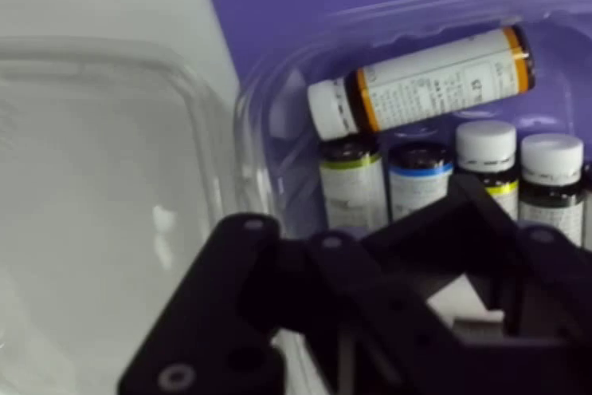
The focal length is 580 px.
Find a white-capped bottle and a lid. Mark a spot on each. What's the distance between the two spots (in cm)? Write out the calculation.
White-capped bottle: pixel (550, 150), depth ≈ 21.0 cm
Lid: pixel (486, 138), depth ≈ 20.7 cm
Gap across the image ≈ 2.4 cm
Depth gap = 21.0 − 20.7 = 0.3 cm
Straight-line distance = √(gap across the image² + depth gap²) = √(2.4² + 0.3²) = 2.4 cm
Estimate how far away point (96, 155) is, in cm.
24.2
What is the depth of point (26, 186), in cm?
24.9
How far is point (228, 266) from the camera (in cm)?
11.3
